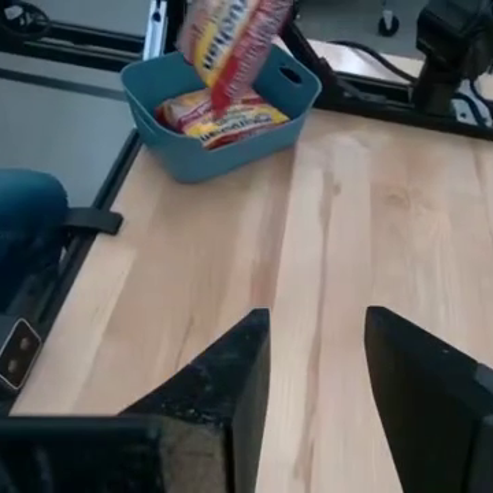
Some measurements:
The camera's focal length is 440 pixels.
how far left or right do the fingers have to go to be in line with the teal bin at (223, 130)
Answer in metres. It's 0.065 m left.
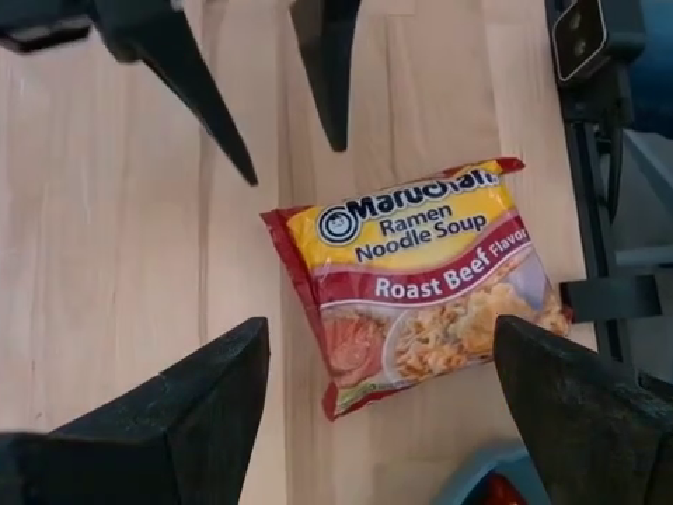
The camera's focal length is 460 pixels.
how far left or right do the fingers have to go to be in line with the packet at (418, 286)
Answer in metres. It's 0.026 m right.
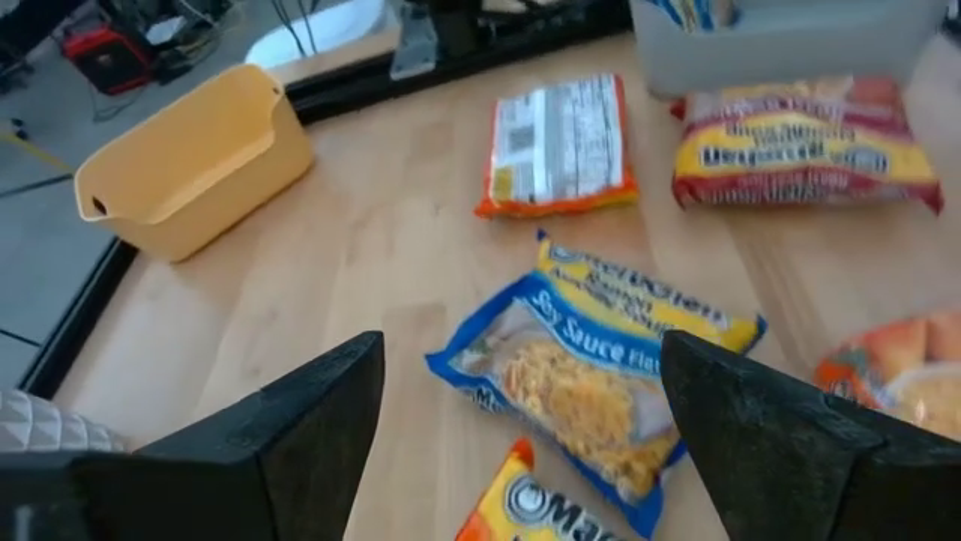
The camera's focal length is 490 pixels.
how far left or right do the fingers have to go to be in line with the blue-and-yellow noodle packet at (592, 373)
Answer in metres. It's 0.038 m right.
